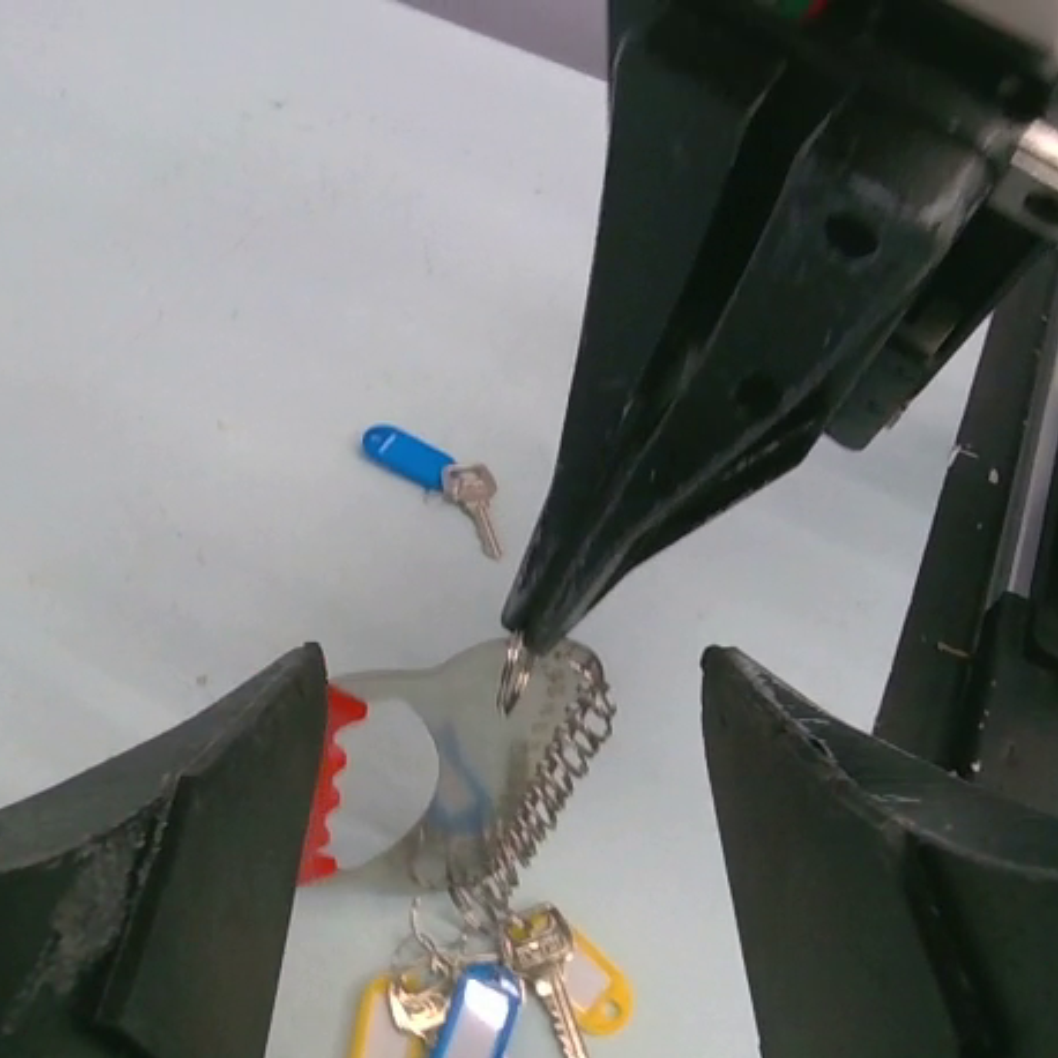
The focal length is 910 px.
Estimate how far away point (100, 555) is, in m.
0.375
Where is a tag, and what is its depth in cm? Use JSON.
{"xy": [386, 1056], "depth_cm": 28.6}
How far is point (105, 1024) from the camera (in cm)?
7.0
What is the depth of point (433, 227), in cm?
52.4
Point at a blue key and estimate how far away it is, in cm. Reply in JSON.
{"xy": [407, 456], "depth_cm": 41.9}
